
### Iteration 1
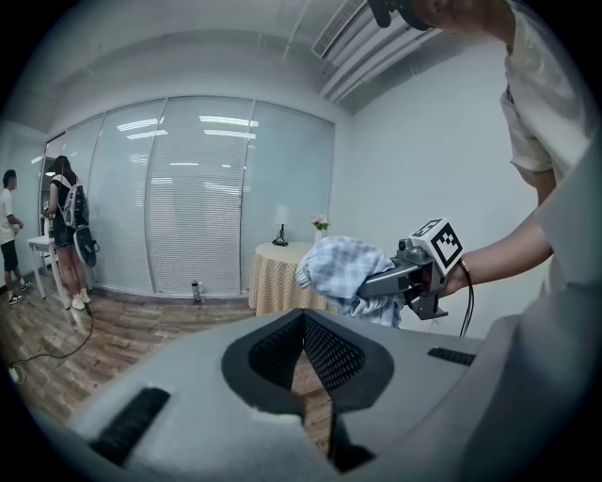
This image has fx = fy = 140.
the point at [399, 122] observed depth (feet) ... 3
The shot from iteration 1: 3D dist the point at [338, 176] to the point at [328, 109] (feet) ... 3

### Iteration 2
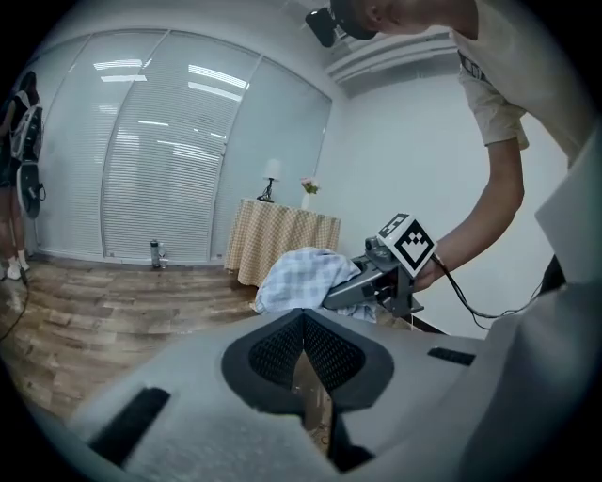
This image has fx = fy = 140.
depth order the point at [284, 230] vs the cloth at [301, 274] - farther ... point at [284, 230]
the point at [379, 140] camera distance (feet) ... 4
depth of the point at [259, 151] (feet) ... 4
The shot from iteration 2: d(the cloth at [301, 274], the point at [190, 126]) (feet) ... 5
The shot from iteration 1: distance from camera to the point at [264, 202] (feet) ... 5
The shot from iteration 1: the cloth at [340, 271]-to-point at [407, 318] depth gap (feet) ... 3
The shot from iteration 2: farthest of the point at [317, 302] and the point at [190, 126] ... point at [190, 126]
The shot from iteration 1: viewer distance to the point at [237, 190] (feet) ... 5
